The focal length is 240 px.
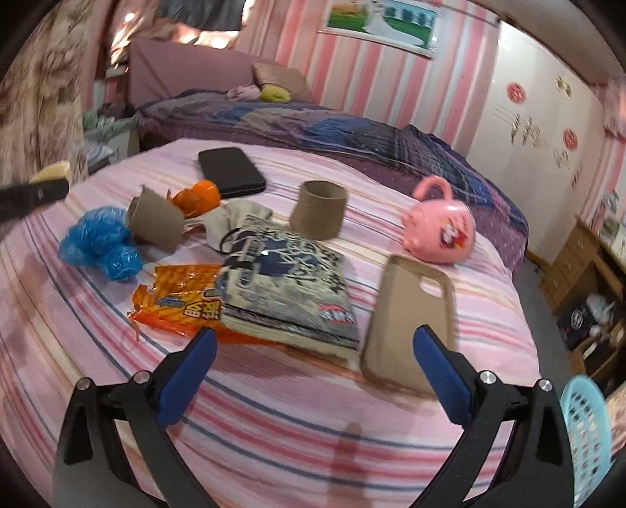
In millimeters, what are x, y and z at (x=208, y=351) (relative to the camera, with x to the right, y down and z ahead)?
(-47, 43, 94)

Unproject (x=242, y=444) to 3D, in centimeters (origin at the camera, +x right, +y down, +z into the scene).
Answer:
(-3.7, 9.9, 9.4)

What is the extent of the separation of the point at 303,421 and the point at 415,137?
1.913 m

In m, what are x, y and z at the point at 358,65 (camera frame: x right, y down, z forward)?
(0.500, -2.113, 2.017)

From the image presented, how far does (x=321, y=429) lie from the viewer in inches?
4.34

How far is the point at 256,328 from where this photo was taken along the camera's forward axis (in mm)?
127

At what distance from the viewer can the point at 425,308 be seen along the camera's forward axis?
199 millimetres

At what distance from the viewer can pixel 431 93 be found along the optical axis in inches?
75.57

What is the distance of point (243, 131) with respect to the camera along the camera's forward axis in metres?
0.836

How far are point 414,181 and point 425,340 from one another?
0.759m

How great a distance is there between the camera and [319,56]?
2.080 m

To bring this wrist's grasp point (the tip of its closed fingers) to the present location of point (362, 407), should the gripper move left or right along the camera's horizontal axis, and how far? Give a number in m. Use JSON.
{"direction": "right", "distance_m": 0.028}

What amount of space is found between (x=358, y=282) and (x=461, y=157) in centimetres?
209.9

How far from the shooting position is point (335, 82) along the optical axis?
221.5 cm

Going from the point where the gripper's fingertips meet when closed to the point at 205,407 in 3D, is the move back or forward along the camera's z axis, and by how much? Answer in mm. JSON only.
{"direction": "back", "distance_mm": 25}

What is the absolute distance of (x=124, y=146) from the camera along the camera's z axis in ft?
3.134

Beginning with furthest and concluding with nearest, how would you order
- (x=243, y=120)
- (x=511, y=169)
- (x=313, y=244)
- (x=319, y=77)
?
(x=319, y=77) > (x=511, y=169) > (x=243, y=120) > (x=313, y=244)

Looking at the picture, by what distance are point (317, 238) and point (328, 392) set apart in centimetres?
16.0

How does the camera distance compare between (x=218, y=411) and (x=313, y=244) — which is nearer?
(x=218, y=411)

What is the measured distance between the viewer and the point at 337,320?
0.491ft

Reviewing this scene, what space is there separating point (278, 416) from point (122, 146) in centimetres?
153.1

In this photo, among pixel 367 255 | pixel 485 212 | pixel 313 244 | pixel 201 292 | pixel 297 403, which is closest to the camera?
pixel 297 403

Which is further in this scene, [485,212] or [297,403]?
[485,212]

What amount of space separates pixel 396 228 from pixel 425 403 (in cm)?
22.3

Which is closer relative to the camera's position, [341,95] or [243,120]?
[243,120]

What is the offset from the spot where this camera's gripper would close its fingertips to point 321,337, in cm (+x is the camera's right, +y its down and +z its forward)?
(0.4, 1.2, 0.9)

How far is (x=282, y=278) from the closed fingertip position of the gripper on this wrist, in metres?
0.042
